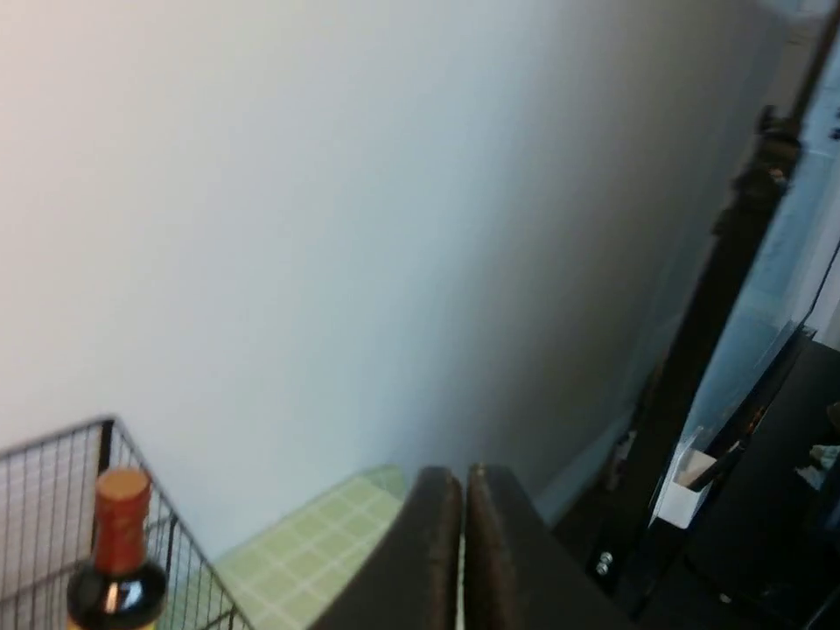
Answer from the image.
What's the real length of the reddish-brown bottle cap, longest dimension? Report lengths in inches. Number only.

2.6

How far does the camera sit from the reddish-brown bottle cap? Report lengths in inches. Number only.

19.0

